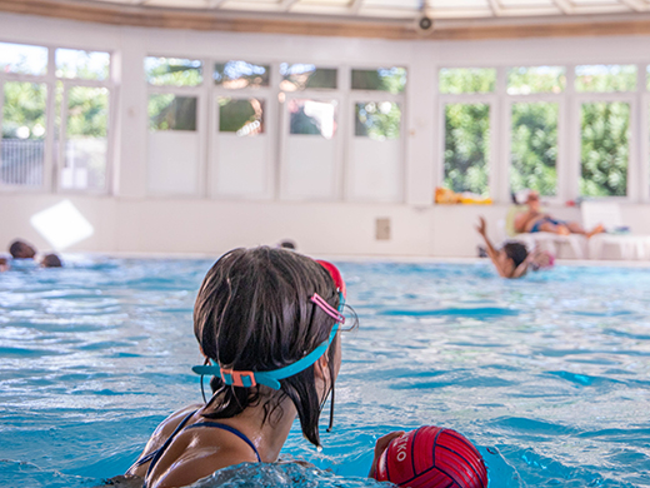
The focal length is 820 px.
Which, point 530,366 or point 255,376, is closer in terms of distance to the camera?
point 255,376

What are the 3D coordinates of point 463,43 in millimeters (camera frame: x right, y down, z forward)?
(2438, -3540, 14498)

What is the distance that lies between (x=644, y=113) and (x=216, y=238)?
7.72 m

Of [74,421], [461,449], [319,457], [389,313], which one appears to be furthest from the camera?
[389,313]

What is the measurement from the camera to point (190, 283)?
30.5ft

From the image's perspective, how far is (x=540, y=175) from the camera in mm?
14709

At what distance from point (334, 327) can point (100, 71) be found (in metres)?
13.4

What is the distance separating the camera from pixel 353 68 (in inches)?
578

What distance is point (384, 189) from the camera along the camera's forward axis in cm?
1487

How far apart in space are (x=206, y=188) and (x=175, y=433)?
13033 mm

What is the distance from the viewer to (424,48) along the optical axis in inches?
572

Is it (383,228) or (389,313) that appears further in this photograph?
(383,228)

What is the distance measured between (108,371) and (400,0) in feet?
33.3

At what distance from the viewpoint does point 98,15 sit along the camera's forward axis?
44.4ft

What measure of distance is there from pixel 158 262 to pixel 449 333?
682cm

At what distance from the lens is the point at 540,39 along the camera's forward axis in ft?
46.6

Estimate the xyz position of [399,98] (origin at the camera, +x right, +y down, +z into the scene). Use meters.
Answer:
(1.34, -2.61, 14.78)

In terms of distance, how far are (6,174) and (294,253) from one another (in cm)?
1308

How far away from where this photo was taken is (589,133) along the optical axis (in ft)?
47.6

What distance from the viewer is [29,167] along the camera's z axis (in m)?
13.8

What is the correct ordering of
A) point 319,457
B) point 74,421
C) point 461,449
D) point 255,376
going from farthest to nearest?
point 74,421 > point 319,457 > point 461,449 > point 255,376

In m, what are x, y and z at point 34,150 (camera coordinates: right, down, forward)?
(-4.84, -1.55, 13.87)
